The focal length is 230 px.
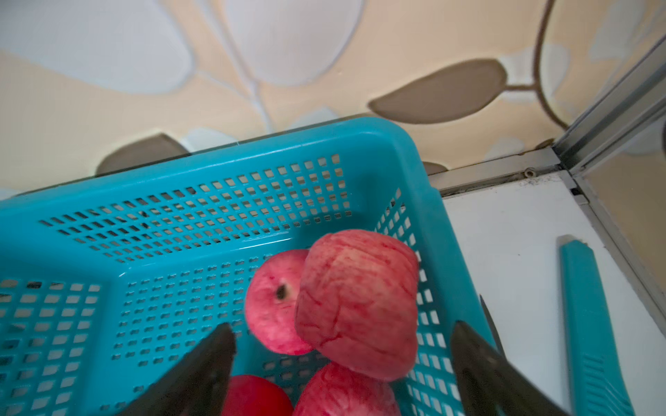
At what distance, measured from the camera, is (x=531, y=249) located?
0.216 m

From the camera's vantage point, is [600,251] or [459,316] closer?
[459,316]

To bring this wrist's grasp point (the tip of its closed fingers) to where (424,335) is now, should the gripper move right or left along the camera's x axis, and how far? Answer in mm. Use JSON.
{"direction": "right", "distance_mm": 53}

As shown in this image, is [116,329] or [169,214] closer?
[169,214]

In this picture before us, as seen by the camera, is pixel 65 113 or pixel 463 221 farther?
pixel 463 221

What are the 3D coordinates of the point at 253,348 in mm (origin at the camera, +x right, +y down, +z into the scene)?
(-76, 121, 209)

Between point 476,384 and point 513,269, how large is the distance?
17.2 cm

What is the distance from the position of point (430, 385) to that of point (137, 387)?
9.96 inches

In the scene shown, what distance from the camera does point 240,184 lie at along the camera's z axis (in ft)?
0.612

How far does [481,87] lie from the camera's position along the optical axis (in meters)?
0.187

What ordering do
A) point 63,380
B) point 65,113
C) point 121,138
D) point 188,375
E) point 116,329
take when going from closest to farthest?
point 188,375 → point 65,113 → point 121,138 → point 63,380 → point 116,329

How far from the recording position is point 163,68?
13.6 cm

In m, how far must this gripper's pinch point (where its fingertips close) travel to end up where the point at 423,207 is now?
0.082

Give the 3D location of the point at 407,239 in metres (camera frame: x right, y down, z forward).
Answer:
(0.047, 0.022, 0.155)

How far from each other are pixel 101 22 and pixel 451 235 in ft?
0.663

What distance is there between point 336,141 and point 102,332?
0.285 meters

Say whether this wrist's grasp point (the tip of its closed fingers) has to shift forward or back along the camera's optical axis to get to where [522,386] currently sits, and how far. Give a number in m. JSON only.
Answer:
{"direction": "back", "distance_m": 0.030}

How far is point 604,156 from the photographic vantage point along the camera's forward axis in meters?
0.235

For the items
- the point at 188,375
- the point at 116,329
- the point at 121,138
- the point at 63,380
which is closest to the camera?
the point at 188,375

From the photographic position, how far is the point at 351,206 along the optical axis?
0.746ft

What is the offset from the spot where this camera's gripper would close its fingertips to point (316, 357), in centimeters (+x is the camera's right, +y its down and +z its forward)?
(-1.9, 7.1, 10.3)

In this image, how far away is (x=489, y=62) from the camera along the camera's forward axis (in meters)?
0.169

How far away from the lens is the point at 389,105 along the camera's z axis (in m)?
0.186

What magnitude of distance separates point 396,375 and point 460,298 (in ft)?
0.149

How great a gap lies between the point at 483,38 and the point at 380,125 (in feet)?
0.274

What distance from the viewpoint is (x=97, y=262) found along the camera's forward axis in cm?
23.1

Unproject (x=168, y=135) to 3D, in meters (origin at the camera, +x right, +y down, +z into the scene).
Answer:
(-0.125, -0.048, 0.172)
